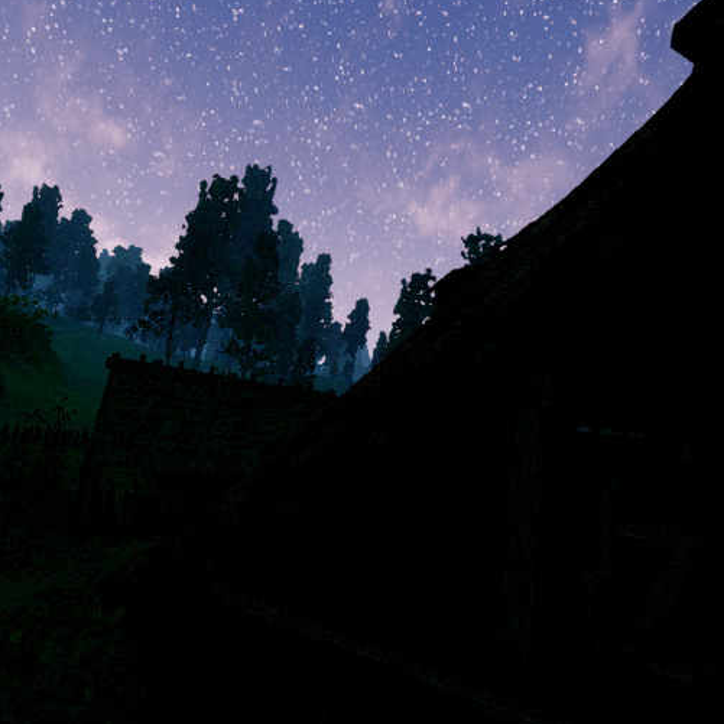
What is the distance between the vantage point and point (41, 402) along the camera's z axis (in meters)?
46.4

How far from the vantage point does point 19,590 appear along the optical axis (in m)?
12.0

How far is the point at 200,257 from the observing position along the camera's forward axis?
235 feet

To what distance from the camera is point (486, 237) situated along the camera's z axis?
244 ft

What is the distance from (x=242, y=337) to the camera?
75.6 meters

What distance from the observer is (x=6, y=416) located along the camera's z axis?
1458 inches

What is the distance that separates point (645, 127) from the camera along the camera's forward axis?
311 centimetres

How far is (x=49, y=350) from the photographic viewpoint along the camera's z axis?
2415 inches

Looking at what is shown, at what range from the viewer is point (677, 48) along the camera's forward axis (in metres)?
3.08
